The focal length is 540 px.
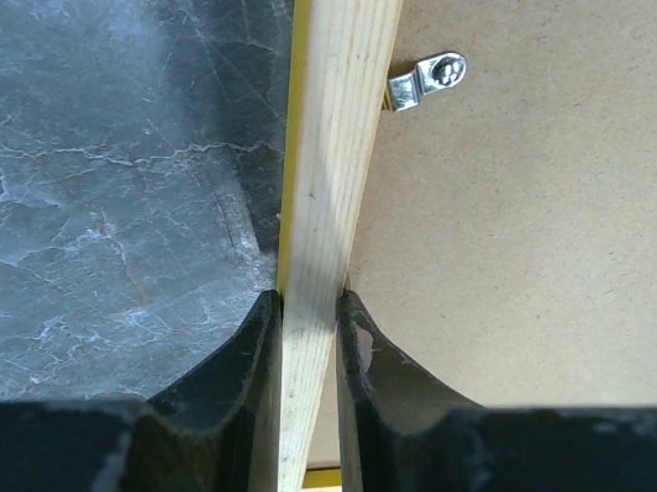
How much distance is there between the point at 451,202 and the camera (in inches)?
5.88

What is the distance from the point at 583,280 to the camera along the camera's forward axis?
185 mm

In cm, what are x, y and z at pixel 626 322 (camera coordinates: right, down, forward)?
(11.5, 2.9, 20.8)

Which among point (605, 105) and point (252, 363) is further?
point (605, 105)

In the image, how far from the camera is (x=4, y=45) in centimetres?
9.8

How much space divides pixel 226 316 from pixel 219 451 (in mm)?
128

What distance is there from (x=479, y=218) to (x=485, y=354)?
0.07 m

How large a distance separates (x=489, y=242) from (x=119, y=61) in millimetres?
115

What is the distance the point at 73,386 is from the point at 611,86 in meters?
0.20

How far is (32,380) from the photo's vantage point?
18.6 centimetres

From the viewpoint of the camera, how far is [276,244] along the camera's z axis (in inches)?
5.85

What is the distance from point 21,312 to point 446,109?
0.13m

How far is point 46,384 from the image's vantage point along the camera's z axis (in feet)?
0.62

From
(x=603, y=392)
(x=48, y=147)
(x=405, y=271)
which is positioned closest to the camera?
(x=48, y=147)

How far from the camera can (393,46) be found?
104 mm

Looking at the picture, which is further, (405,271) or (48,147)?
(405,271)

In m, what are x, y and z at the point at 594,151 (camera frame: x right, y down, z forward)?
(0.072, -0.026, 0.145)

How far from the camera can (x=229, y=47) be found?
10.4 cm

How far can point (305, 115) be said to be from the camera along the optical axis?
0.359 feet

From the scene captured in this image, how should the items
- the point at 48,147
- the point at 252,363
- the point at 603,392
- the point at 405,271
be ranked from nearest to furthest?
the point at 252,363, the point at 48,147, the point at 405,271, the point at 603,392

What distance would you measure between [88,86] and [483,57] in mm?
84

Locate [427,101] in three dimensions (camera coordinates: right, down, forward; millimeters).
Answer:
(23, -34, 124)

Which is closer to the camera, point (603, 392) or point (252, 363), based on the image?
point (252, 363)
